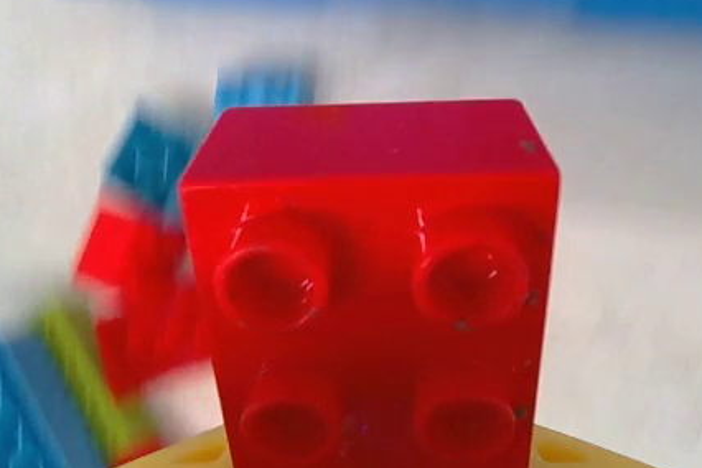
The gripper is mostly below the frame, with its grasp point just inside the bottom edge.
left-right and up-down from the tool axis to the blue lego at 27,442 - left: 4.6 inches; down: 3.5 inches
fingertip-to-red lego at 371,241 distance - 2.0 inches
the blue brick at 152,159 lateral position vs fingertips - left: 3.3 inches
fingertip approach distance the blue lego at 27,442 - 3.5 inches
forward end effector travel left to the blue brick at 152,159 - 6.0 inches
